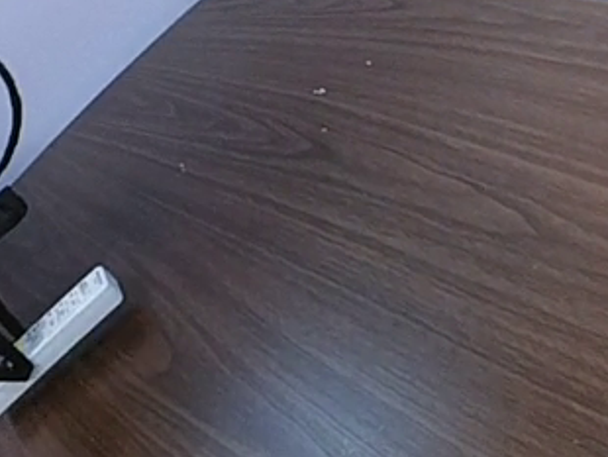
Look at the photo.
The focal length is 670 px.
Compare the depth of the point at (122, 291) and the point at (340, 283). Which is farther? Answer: The point at (122, 291).
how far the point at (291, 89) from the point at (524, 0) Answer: 221 mm.
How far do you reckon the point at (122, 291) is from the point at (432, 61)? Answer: 310 mm.
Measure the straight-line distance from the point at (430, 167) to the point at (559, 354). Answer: 174 mm.
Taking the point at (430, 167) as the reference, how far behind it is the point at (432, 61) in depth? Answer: 79 mm.
